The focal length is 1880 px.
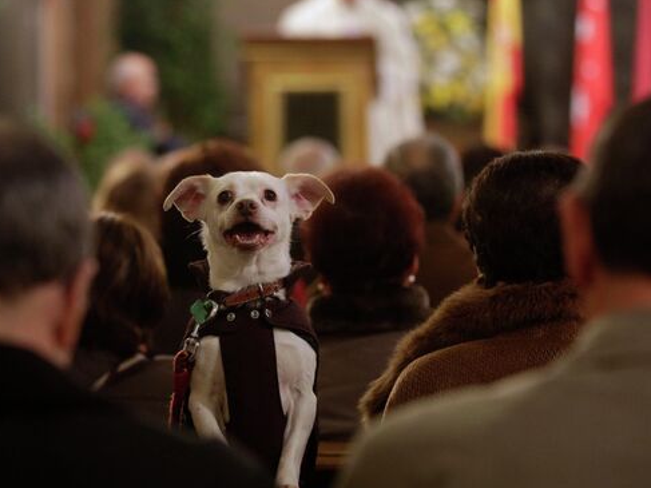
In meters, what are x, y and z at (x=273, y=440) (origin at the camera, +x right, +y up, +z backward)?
(-0.09, -0.35, -3.33)

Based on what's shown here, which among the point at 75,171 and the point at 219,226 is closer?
the point at 75,171

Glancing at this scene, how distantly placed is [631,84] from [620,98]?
0.45 feet

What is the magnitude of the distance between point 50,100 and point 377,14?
2563mm

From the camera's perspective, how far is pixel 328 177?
4.31 m

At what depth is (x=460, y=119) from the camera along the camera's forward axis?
13617mm

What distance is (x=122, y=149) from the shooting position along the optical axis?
37.5 feet

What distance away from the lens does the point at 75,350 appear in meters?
4.04

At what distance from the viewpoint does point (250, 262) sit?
3403 millimetres

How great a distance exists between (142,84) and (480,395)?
10.7m

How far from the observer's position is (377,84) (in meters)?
11.8

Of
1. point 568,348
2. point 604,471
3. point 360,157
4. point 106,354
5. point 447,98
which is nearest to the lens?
point 604,471

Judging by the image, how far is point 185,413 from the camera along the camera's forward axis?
10.9ft

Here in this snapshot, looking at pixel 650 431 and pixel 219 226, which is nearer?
pixel 650 431

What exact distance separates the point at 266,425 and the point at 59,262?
1479 millimetres

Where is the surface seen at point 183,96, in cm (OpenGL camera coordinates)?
(-109, 113, -1443)

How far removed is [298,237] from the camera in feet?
15.2

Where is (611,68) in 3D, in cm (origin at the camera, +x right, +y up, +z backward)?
(211, 129, -1394)

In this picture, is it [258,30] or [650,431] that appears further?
[258,30]

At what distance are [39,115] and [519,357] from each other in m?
9.20

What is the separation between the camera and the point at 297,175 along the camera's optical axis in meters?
3.53

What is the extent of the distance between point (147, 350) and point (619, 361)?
2.28 metres

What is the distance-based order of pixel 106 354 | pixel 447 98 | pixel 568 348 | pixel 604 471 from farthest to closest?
pixel 447 98
pixel 106 354
pixel 568 348
pixel 604 471
